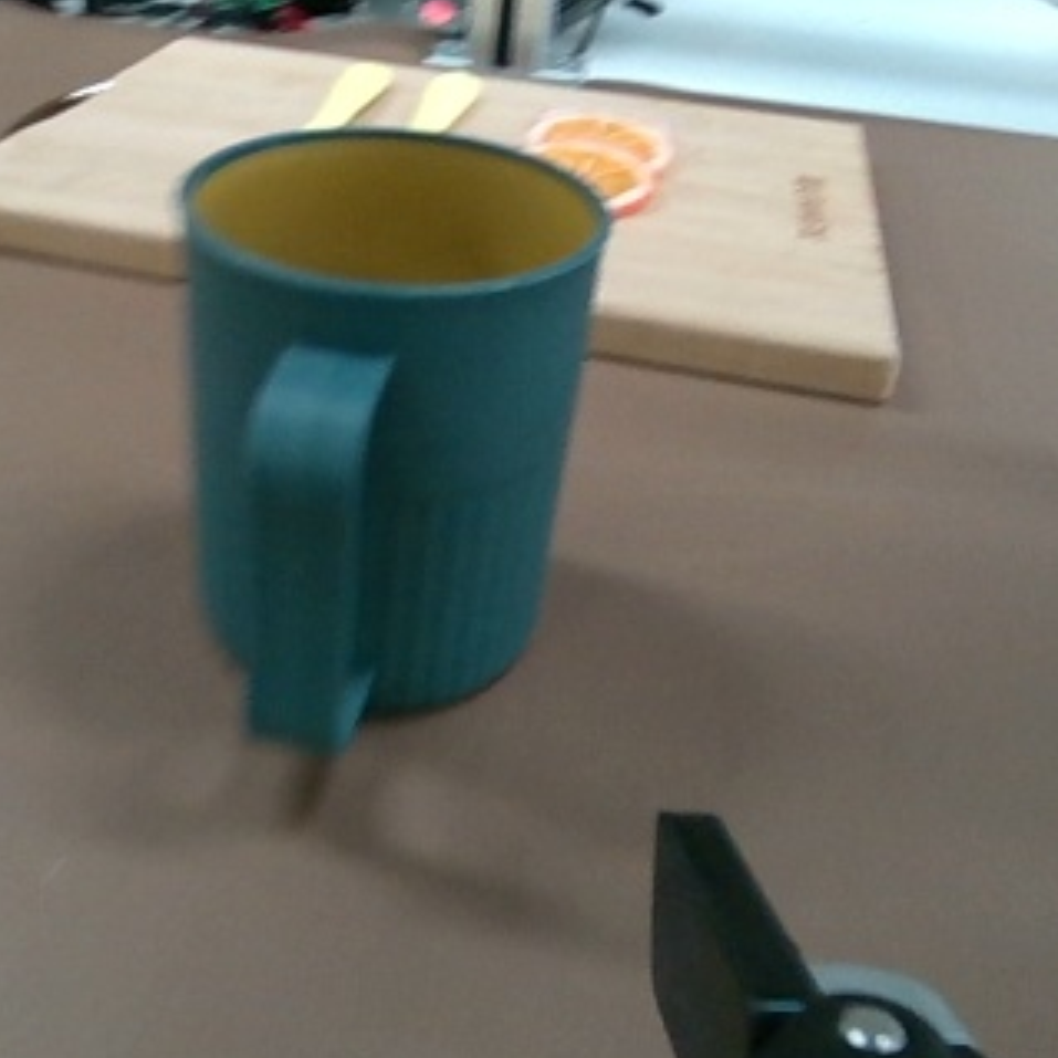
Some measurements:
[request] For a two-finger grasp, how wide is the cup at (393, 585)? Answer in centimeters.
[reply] Around 7.0 cm, I'd say.
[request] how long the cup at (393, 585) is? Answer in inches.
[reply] I'd say 4.6 in.
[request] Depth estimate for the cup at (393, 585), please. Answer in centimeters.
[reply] 23.5 cm or so.
